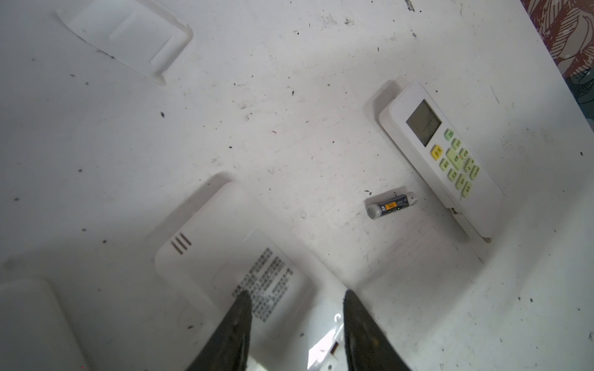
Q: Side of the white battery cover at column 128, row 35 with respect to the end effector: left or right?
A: left
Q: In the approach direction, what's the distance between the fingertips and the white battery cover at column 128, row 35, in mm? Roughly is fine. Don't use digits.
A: eighty millimetres
